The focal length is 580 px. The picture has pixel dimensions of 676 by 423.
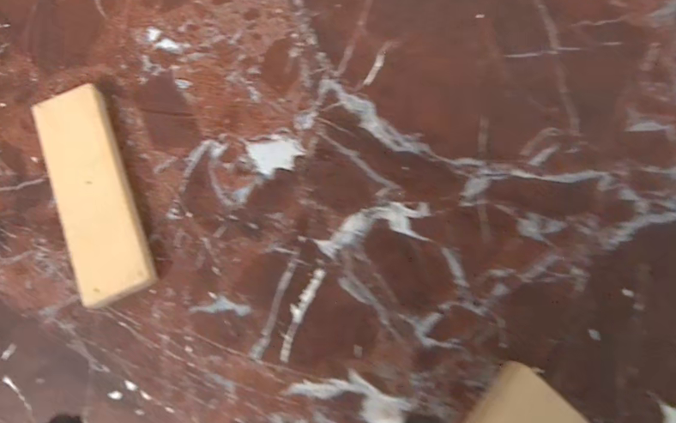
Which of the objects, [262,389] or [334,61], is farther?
[334,61]

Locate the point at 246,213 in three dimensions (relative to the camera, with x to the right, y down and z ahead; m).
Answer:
(-0.036, 0.000, 0.221)

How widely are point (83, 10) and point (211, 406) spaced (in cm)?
15.8

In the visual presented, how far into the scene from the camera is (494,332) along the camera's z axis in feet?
0.735

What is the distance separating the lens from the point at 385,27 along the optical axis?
0.238 metres

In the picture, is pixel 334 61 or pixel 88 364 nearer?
pixel 88 364

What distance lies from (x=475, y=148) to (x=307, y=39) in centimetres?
7.7

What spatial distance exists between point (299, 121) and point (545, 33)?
0.343 feet

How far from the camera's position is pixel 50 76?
22.3 centimetres

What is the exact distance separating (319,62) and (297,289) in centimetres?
8.4

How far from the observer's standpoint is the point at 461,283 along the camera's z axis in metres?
0.225

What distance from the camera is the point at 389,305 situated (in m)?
0.221

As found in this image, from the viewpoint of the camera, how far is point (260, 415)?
0.694ft

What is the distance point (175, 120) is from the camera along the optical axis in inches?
8.83

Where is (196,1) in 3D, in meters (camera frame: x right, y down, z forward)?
(-0.061, -0.084, 0.233)

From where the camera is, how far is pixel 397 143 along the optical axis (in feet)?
0.757

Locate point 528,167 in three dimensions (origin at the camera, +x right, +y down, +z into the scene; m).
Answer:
(0.069, -0.017, 0.234)

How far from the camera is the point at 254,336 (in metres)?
0.215

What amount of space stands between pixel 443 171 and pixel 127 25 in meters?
0.140

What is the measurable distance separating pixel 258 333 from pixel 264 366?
0.011 m
